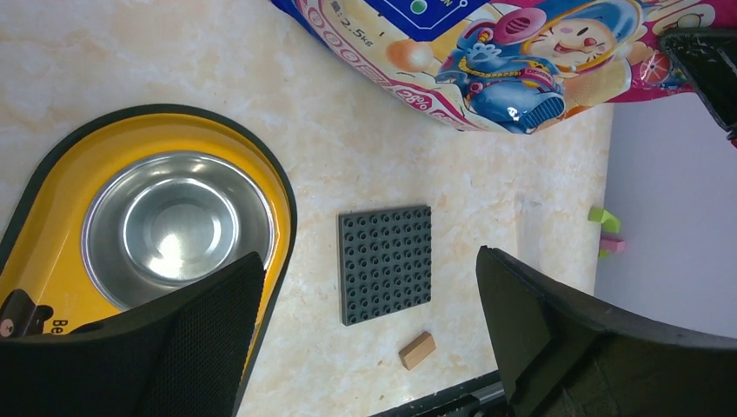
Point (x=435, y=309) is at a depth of 20.5 inches.
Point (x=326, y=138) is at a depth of 15.9 inches.
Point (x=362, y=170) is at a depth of 17.0 inches.
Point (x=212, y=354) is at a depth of 3.9 inches.
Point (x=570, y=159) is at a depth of 25.8 inches.
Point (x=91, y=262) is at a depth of 10.5 inches.
